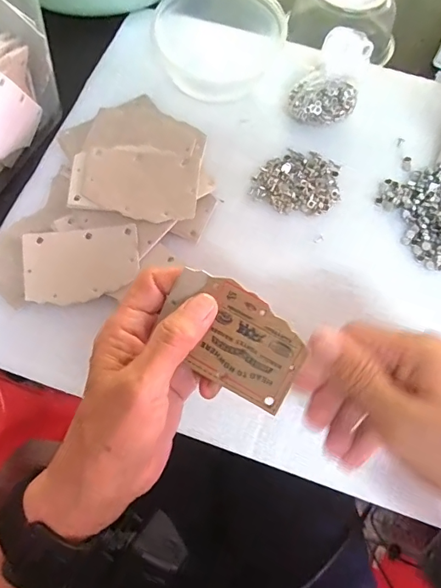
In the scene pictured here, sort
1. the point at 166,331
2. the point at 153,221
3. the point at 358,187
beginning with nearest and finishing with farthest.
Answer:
the point at 166,331 → the point at 153,221 → the point at 358,187

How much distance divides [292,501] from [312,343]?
0.27 metres

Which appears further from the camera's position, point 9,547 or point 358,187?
point 358,187

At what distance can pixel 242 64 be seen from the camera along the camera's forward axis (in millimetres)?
385

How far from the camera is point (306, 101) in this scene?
0.37 metres

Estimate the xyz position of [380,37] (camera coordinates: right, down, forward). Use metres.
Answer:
(0.150, -0.241, 0.412)

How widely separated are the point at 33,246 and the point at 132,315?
133 mm

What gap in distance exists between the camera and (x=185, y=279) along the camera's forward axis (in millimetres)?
247

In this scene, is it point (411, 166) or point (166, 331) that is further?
point (411, 166)

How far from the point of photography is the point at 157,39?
0.38 meters

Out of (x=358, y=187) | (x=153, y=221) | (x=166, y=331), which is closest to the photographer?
(x=166, y=331)

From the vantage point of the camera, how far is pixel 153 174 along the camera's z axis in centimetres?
33.8

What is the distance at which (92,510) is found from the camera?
8.93 inches

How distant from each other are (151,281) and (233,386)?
0.08 meters

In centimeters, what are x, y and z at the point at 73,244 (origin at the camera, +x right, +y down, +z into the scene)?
(-11.1, -3.8, 33.2)

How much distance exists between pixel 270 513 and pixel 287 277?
247 millimetres

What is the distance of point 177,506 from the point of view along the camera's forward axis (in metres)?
0.43

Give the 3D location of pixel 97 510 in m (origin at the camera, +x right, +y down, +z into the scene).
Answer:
(-0.064, 0.113, 0.229)

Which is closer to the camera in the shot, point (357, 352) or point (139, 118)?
point (357, 352)

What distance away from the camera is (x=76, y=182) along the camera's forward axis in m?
0.33

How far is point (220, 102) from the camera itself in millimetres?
402

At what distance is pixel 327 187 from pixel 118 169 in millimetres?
170

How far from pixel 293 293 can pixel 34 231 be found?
202mm
